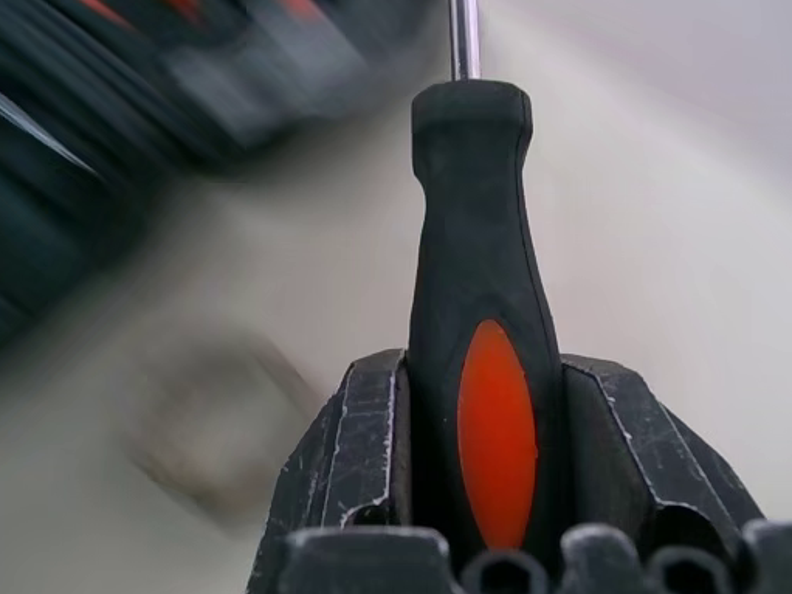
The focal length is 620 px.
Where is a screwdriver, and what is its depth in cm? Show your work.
Location: (484, 365)
Endpoints: (415, 281), (539, 273)
Apparent size = sqrt((539 - 415)**2 + (281 - 273)**2) = 124 px
Real size ~ 1.8 cm
Distance = focal length * real size / apparent size = 620 * 1.8 / 124 = 9.0 cm
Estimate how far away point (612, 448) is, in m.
0.069
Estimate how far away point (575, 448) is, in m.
0.082
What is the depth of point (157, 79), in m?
0.199
